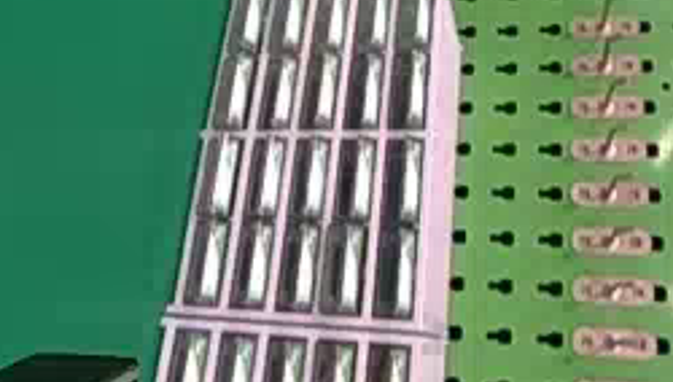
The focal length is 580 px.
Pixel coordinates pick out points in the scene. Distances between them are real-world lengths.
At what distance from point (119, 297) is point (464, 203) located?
13.56 inches

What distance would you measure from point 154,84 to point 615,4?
19.87 inches

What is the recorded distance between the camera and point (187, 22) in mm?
537

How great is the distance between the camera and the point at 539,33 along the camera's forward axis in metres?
0.646

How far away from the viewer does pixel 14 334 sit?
1.251 feet

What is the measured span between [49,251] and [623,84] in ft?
1.831

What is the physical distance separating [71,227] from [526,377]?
41.9cm

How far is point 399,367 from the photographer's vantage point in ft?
1.473

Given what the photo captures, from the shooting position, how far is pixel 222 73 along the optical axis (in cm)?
56.9

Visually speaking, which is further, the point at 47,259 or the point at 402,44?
the point at 402,44

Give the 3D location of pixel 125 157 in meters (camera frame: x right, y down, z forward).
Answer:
(-0.160, -0.027, 0.469)

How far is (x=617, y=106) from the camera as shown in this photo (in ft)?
1.957

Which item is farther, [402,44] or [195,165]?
[195,165]

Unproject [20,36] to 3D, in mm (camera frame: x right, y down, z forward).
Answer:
(-190, -95, 373)

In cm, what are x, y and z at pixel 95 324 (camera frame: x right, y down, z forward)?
(-17.0, 9.4, 44.6)

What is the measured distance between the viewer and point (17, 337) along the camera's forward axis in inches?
15.07

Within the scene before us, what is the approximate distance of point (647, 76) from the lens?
0.595 meters

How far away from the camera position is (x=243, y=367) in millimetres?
484

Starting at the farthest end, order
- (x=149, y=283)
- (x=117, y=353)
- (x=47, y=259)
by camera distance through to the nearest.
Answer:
(x=149, y=283), (x=117, y=353), (x=47, y=259)

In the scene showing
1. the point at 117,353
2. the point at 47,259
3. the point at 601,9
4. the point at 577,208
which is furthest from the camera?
the point at 601,9

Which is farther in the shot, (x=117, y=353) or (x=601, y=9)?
(x=601, y=9)

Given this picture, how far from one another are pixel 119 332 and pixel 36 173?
0.145 metres

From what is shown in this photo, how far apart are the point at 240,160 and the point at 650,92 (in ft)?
1.429
